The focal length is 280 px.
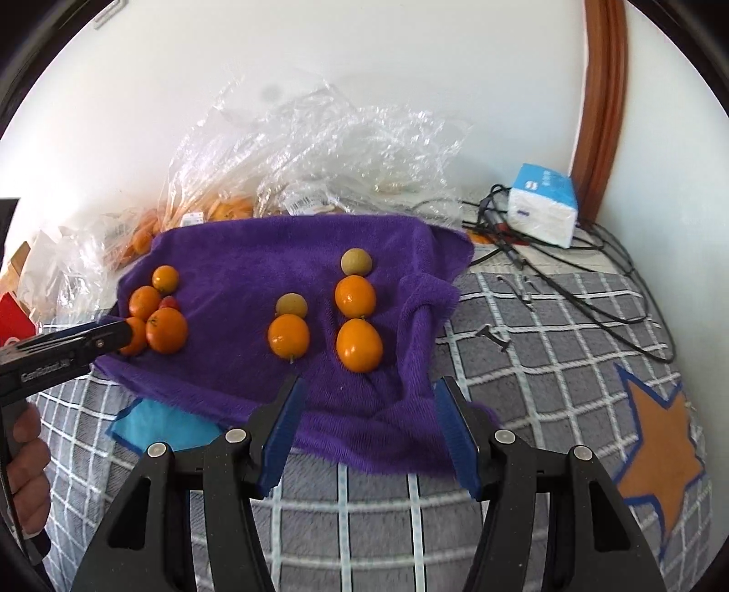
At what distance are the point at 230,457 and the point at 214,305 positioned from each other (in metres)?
0.218

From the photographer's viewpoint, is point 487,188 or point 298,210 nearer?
point 298,210

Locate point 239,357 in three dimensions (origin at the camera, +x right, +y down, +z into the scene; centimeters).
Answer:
(-10.4, 3.8, 20.4)

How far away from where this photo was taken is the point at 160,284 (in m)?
0.243

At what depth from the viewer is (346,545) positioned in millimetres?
119

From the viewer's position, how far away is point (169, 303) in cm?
22.7

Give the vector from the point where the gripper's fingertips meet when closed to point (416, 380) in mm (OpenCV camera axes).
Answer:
(25, 3, 26)

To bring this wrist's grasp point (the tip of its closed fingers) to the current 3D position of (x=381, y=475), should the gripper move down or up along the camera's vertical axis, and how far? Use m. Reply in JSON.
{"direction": "down", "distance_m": 0.063}

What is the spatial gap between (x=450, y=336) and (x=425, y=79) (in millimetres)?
347

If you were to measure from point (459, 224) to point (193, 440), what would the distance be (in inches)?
12.97

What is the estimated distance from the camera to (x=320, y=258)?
27.3 centimetres

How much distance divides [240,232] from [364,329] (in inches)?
8.06

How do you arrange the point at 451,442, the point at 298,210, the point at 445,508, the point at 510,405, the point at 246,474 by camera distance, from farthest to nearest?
the point at 298,210
the point at 510,405
the point at 445,508
the point at 451,442
the point at 246,474

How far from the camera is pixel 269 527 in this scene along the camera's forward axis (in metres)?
0.126

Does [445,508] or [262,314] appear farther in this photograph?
[262,314]

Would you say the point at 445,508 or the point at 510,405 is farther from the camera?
the point at 510,405

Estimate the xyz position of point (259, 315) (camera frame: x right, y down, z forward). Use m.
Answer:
(-0.097, 0.005, 0.231)

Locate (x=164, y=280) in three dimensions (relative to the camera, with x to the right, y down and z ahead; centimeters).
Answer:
(-22.4, -3.2, 24.6)

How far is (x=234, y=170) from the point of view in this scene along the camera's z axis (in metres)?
0.328

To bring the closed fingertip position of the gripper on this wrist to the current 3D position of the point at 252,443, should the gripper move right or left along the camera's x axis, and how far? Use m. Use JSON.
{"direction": "left", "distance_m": 0.035}

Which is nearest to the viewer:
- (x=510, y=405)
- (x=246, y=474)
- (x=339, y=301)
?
(x=246, y=474)

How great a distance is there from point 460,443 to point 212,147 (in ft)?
1.414

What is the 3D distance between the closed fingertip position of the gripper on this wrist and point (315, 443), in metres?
0.056

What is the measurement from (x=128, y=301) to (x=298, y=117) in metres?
0.311

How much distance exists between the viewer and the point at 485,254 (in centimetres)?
27.5

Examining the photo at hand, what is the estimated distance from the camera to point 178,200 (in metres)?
0.329

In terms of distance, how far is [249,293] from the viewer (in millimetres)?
250
